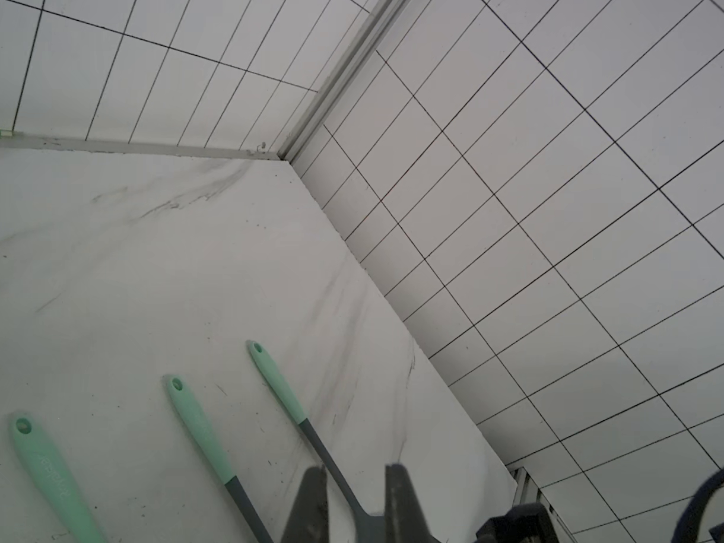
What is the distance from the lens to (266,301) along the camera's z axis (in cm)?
53.1

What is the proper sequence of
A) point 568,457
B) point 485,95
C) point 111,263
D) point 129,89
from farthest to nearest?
point 568,457, point 485,95, point 129,89, point 111,263

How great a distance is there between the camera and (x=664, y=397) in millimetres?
579

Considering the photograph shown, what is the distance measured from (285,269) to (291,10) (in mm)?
346

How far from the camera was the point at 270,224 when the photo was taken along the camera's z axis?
63.2 cm

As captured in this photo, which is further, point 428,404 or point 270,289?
point 428,404

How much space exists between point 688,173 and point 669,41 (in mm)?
157

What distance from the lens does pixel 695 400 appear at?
55.9 centimetres

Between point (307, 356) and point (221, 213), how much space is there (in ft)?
0.750

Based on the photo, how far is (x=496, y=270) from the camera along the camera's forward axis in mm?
659

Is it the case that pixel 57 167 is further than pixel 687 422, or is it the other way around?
pixel 687 422

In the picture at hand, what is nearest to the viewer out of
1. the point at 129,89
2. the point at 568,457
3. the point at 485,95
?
the point at 129,89

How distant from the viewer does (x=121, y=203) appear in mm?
459

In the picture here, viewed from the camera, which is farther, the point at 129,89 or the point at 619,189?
the point at 619,189

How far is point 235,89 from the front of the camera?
1.970 ft

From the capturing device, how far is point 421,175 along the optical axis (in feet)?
2.265

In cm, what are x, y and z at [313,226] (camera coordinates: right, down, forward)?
(-8.6, -7.6, 71.5)

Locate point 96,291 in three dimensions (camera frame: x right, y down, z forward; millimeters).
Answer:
(-258, 18, 385)

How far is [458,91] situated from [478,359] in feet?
1.382

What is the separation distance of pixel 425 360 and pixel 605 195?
0.367m

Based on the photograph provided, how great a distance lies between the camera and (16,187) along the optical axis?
0.385 m

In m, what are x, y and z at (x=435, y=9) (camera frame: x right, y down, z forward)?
(0.117, -0.393, 0.627)

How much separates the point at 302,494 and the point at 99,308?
0.377 m
